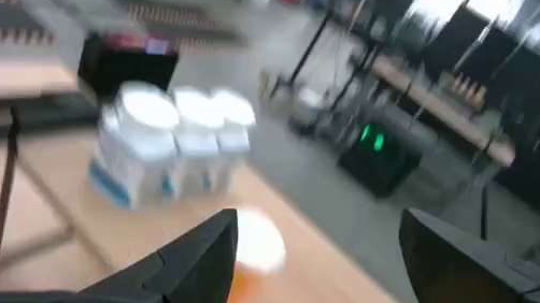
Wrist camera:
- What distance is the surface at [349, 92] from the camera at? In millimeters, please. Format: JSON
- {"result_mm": 3425}
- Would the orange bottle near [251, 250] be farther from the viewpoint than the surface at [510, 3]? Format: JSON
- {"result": false}
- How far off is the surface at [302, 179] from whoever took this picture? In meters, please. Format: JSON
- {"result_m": 2.310}
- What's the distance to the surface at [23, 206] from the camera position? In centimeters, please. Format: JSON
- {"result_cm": 40.3}
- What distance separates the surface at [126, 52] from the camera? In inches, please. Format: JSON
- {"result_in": 53.1}
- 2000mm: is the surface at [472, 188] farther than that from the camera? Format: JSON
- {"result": true}
